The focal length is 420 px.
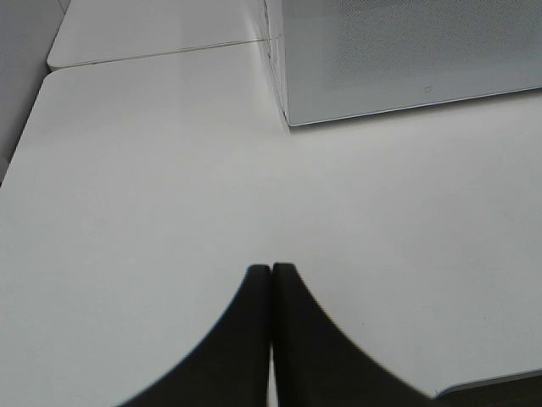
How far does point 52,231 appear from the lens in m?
0.47

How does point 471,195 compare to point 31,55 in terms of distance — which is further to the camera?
point 31,55

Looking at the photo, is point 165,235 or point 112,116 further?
point 112,116

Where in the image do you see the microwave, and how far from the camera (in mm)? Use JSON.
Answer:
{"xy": [407, 60], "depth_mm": 480}

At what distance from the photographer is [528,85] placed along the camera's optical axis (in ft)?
1.73

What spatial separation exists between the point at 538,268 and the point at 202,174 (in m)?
0.36

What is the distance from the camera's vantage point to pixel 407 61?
48.1 centimetres

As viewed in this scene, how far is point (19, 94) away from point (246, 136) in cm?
35.2

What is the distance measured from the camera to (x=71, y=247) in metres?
0.46

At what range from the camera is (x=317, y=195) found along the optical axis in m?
0.47

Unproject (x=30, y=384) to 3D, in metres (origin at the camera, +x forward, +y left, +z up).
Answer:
(0.366, 0.205, -0.154)

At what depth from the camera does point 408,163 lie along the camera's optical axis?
19.25 inches

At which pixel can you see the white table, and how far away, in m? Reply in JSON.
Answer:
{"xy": [128, 170], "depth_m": 0.527}

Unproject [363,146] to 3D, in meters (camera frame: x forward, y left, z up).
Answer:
(0.514, -0.114, 0.071)

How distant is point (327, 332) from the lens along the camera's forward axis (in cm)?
8.3

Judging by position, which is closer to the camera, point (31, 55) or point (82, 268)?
point (82, 268)

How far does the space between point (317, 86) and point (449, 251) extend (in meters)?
0.23

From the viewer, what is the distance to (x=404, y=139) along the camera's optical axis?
515 mm

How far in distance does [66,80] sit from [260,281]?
693 millimetres
